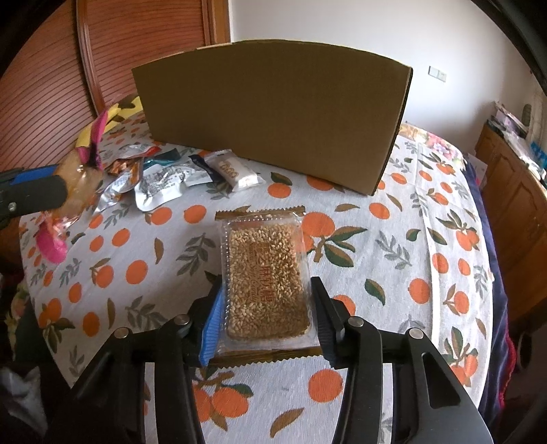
(1) What's the z-distance of the white bar @ (236, 172) from the camera in centimetres?
Solution: 17.9
(2) Estimate, in the real 3D scene, the distance from the orange-print tablecloth @ (393, 246) to the white bar @ (236, 172). [centimetres]
Solution: 14.6
(3) Of the two, point (198, 394) and the orange-print tablecloth @ (393, 246), which is closest to the camera?
Solution: point (198, 394)
(4) Less than 30 cm from the camera: is that where point (278, 188) is? (yes/no)
Solution: yes
(5) From where the camera is, is point (253, 329) the more distant one compared to point (348, 247)? (yes/no)
Solution: no
(6) please estimate depth for point (199, 260)
[centimetres]
Solution: 14.3
